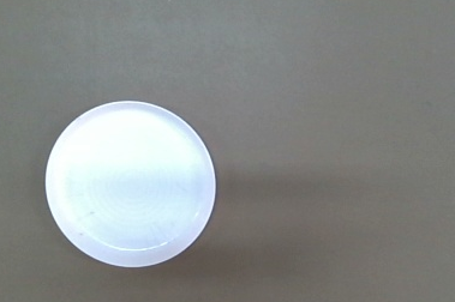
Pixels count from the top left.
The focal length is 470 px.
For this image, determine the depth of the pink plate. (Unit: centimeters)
52.4 cm

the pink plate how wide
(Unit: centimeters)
18.7 cm

